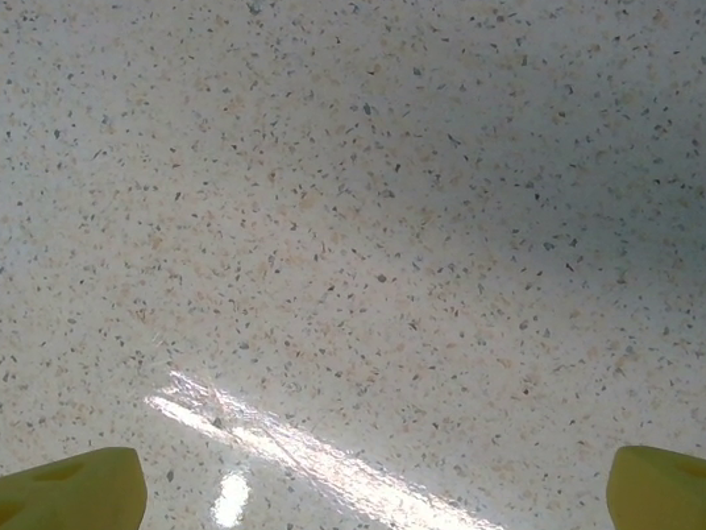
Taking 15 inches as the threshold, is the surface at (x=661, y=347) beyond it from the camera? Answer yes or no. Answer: No.
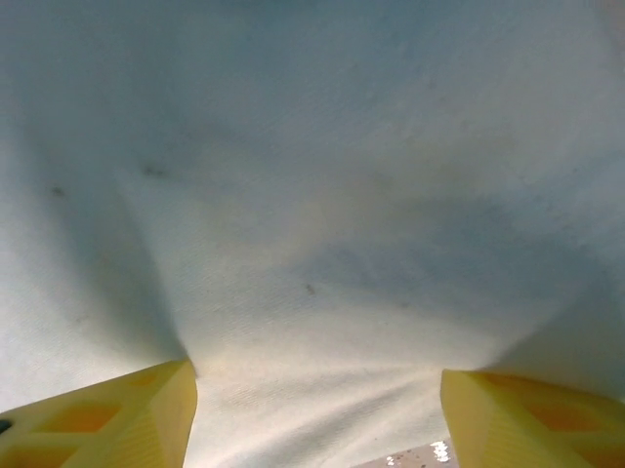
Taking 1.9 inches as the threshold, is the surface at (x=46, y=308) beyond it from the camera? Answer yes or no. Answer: Yes.
